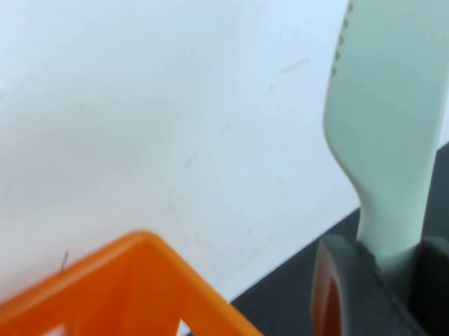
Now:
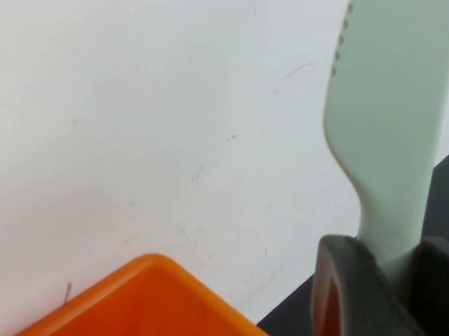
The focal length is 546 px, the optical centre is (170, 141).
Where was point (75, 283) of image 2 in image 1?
[72, 251]
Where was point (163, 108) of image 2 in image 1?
[164, 99]
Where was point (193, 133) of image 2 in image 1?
[190, 122]
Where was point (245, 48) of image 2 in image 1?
[246, 46]
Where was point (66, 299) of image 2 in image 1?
[63, 266]
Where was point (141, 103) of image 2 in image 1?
[144, 94]
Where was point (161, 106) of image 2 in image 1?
[162, 97]
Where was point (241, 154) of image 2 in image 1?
[234, 142]
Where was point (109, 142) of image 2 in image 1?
[112, 128]
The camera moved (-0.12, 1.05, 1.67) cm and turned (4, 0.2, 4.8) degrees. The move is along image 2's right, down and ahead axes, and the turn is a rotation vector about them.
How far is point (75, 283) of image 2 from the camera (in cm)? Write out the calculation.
In image 1: (72, 251)
Lens distortion: small
Corrected for the turn = (72, 251) rotated by (-4, -0.2, -4.8) degrees = (80, 299)
Shift in y = 299 − 283 = 16 px
Pixels from centre = 299 − 141 = 158 px
Depth = (focal length × move down − pixels from centre × move ahead) / shift = (546 × 1.05 − 158 × 1.67) / 16 = (573.3 − 263.86) / 16 = 309.44 / 16 = 19.3 cm
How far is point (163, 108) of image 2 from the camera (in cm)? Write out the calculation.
In image 1: (164, 99)
Lens distortion: small
Corrected for the turn = (164, 99) rotated by (-4, -0.2, -4.8) degrees = (160, 138)
Shift in y = 138 − 108 = 30 px
Pixels from centre = 138 − 141 = -3 px
Depth = (focal length × move down − pixels from centre × move ahead) / shift = (546 × 1.05 − (-3) × 1.67) / 30 = (573.3 − (-5.01)) / 30 = 578.31 / 30 = 19.3 cm
